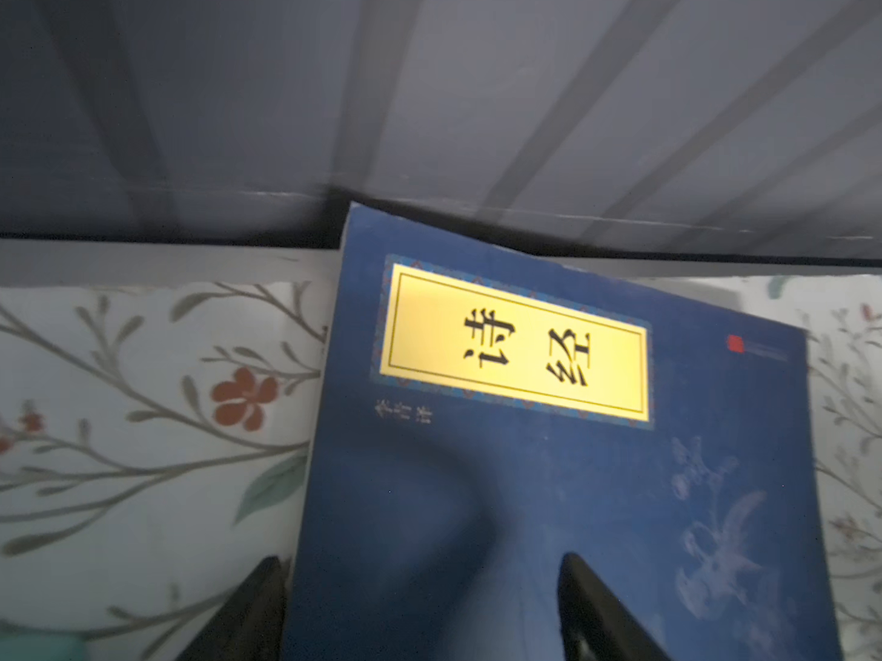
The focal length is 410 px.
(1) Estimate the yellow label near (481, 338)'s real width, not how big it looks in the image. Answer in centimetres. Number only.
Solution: 3.0
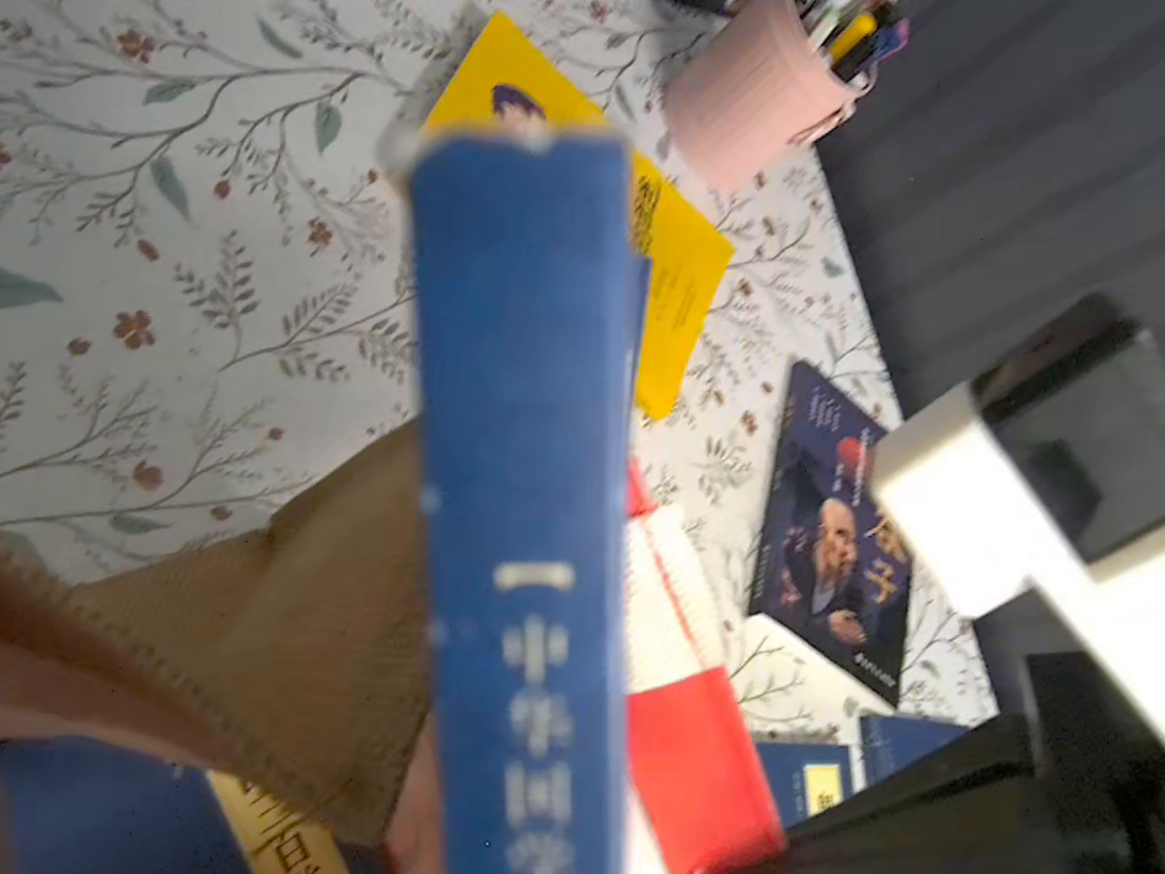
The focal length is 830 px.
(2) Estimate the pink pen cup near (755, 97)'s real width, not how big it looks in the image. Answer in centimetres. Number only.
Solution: 11.0
